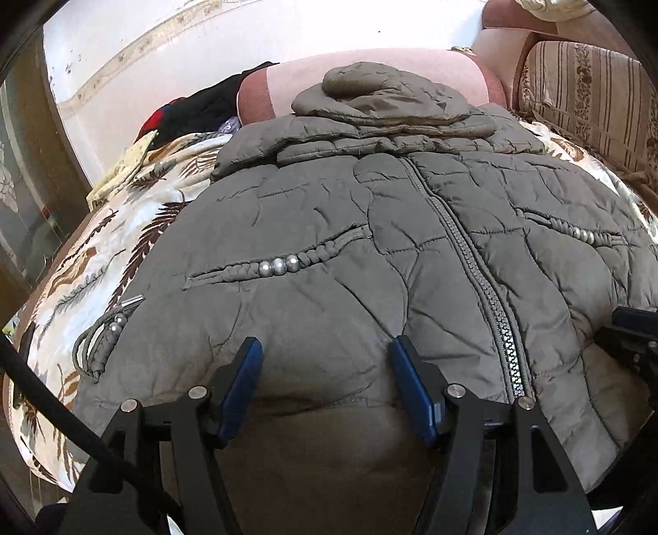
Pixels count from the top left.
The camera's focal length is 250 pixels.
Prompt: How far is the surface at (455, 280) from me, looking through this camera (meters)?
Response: The surface at (455, 280) sits about 0.119 meters away.

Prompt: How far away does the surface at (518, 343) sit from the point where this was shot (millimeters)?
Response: About 86 millimeters.

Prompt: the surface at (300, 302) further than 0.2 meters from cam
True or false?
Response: False.

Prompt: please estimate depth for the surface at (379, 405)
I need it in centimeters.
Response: About 8.6 centimeters from the camera.

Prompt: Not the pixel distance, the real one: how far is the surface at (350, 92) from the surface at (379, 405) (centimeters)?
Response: I get 36.4 centimeters.

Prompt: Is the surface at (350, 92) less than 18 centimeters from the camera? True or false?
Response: False.

